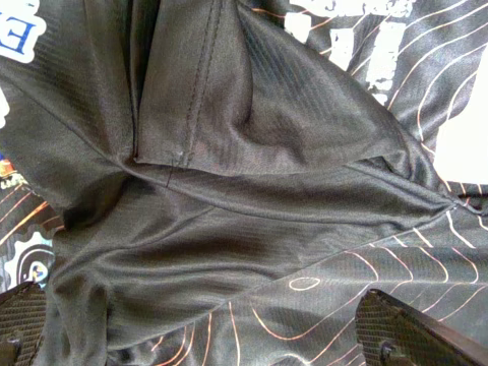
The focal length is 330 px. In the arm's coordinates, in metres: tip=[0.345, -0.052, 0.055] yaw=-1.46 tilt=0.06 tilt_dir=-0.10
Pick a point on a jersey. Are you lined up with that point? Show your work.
Jersey: at (212, 203)
Spot straight below the gripper: (200, 206)
Offset right in the image ≈ 0.005 m
Offset up in the image ≈ 0.002 m
Image right, in the arm's axes = (cos(yaw), sin(yaw)) = (cos(-1.46), sin(-1.46)) = (0.111, -0.994)
Image up, in the arm's axes = (-sin(yaw), cos(yaw)) = (0.994, 0.111)
Move = offset right * image right + offset up * image up = 0.005 * (0.111, -0.994) + 0.002 * (0.994, 0.111) = (0.003, -0.005) m
New position = tip + move = (0.345, -0.052) + (0.003, -0.005) = (0.348, -0.057) m
Length of the move = sqrt(0.003^2 + (-0.005)^2) = 0.006 m
Lined up (within 0.02 m)? 0.006 < 0.02, so yes
